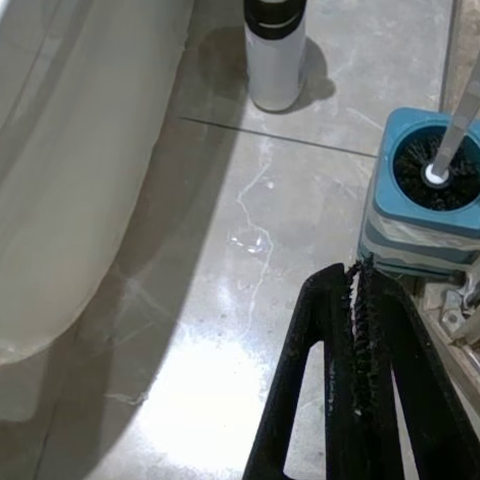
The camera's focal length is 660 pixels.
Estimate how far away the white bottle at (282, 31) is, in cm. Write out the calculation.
Real size: about 5.6 cm
Endpoints: (245, 31), (304, 31)
Size in pixels = 304 - 245 = 59 px
Distance = focal length * real size / size in pixels = 660 * 5.6 / 59 = 62.6 cm
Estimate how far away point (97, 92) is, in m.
0.552
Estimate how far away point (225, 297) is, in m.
0.696
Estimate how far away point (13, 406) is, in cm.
66.6
